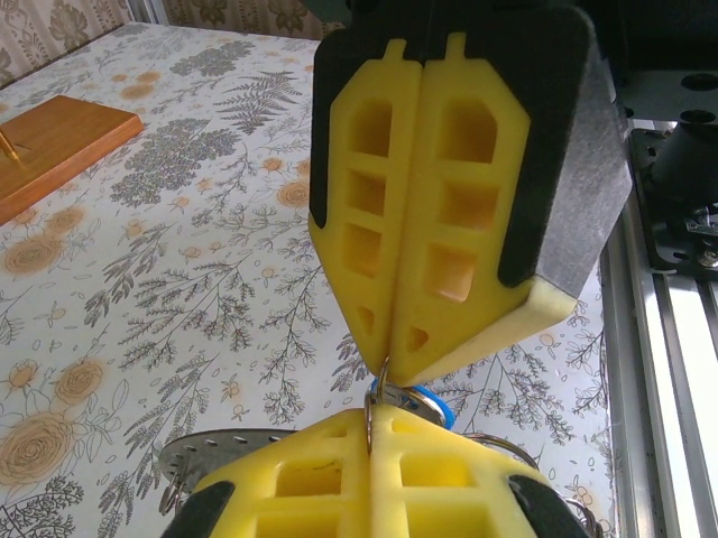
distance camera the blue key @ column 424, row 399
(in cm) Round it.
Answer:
11
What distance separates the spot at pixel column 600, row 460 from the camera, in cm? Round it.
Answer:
23
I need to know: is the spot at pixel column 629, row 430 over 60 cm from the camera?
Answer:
No.
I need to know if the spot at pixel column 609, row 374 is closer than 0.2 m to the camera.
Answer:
No.
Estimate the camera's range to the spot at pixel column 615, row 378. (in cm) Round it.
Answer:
27
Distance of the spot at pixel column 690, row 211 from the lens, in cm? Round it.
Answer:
35
